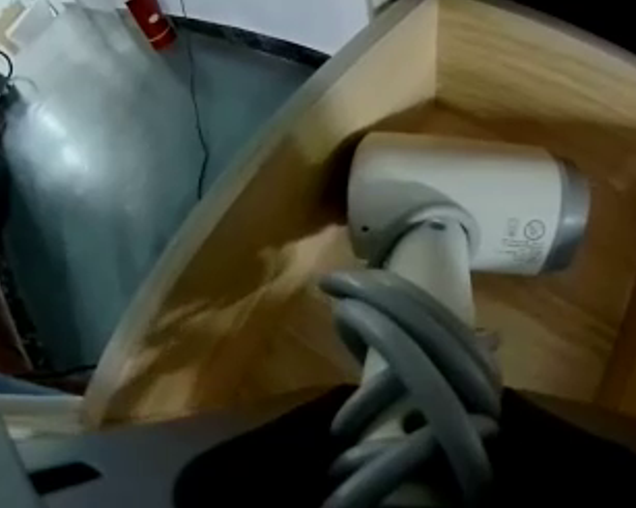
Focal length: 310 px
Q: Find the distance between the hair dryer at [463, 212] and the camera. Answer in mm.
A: Approximately 117mm.
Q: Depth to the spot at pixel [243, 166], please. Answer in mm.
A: About 143mm.
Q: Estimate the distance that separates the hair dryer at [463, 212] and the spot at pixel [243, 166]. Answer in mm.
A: Around 98mm, point to point.
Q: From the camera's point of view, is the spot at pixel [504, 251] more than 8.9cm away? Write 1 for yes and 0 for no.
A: 1
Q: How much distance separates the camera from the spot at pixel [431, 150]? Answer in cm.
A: Close to 12.5cm.
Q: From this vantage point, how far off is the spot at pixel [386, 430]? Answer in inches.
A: It's 3.1in away.
